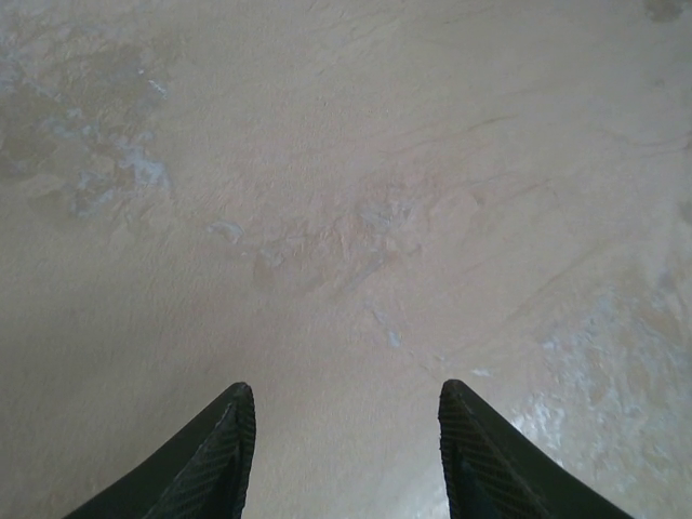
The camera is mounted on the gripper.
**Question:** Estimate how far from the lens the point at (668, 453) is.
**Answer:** 0.203 m

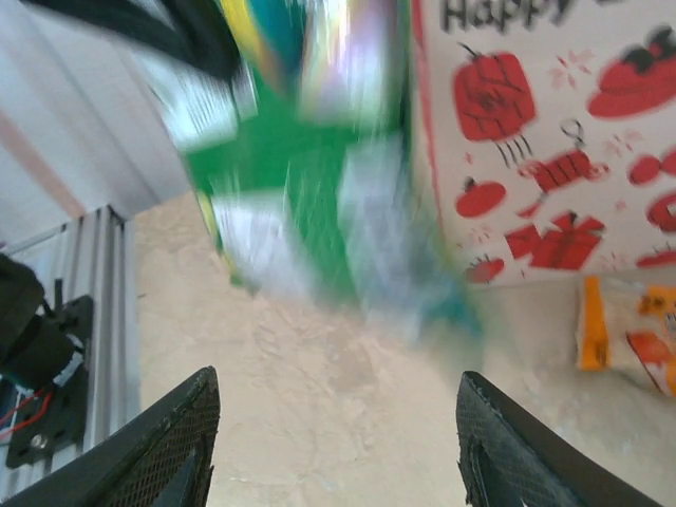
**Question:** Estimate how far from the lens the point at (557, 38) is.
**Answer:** 0.218 m

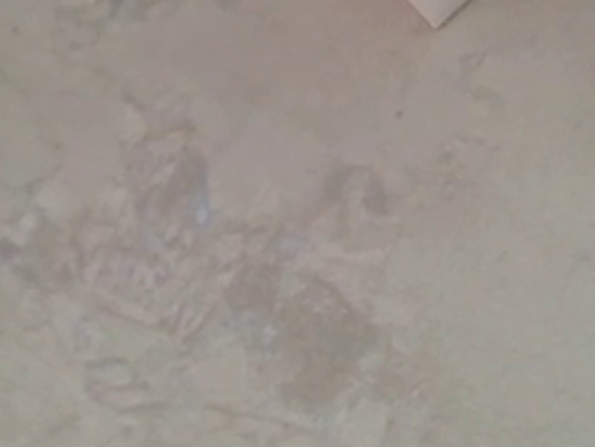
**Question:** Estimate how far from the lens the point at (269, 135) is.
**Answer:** 0.359 m

